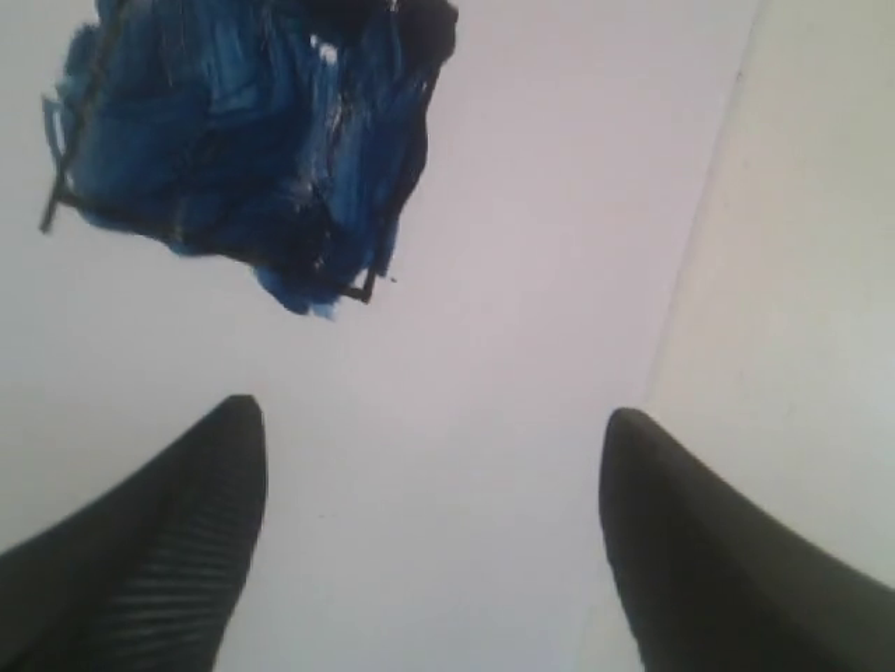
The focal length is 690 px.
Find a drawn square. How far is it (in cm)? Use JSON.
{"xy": [239, 140], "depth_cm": 18.6}
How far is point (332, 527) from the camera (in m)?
0.18
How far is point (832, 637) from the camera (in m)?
0.06
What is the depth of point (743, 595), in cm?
7.2
